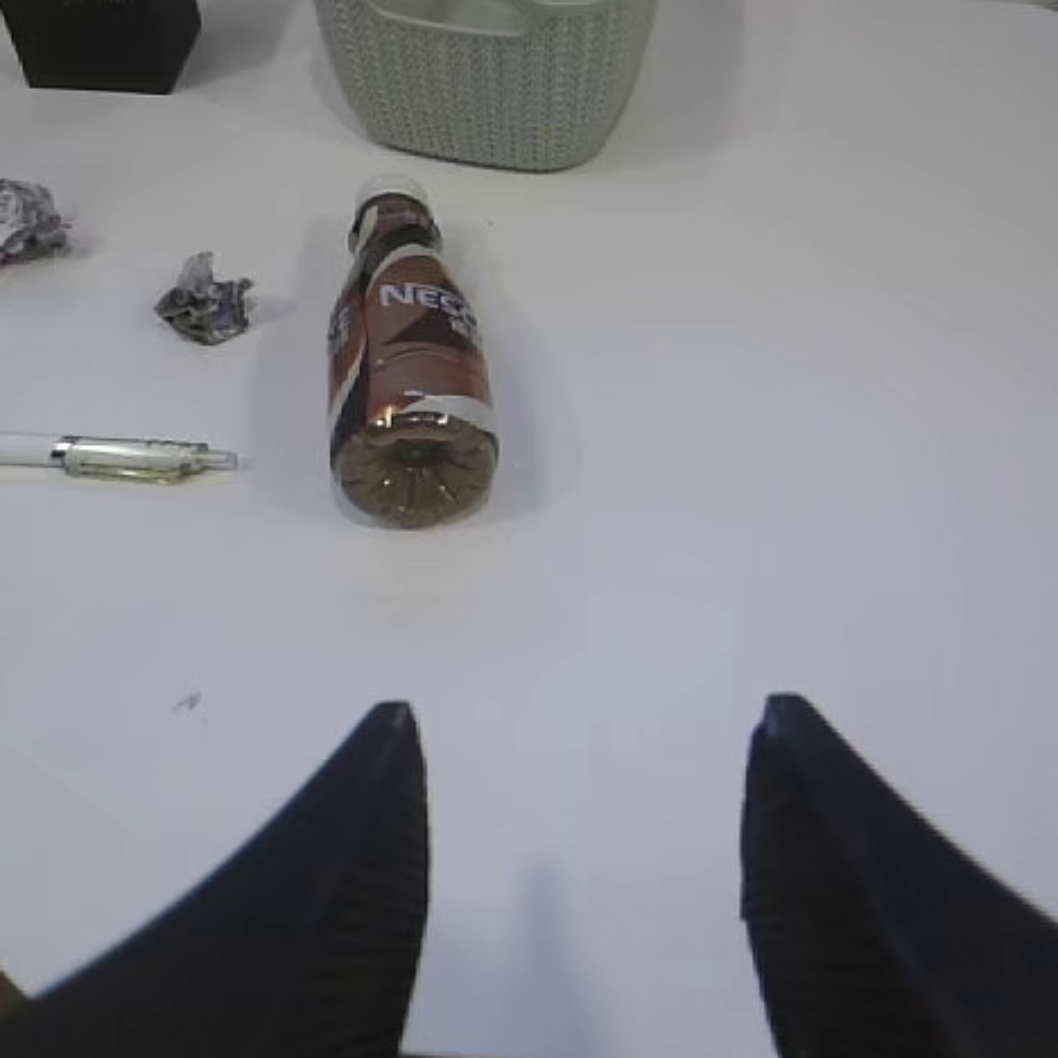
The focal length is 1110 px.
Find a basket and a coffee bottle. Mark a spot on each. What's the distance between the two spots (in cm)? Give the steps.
Basket: at (500, 82), depth ≈ 49.2 cm
Coffee bottle: at (414, 437), depth ≈ 36.7 cm
Offset across the image ≈ 16.5 cm
Depth offset = 49.2 - 36.7 = 12.5 cm
Total distance = sqrt(offset across the image^2 + depth offset^2) = sqrt(16.5^2 + 12.5^2) = 20.7 cm
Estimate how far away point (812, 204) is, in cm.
53.9
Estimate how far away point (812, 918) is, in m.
0.092
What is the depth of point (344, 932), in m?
0.082
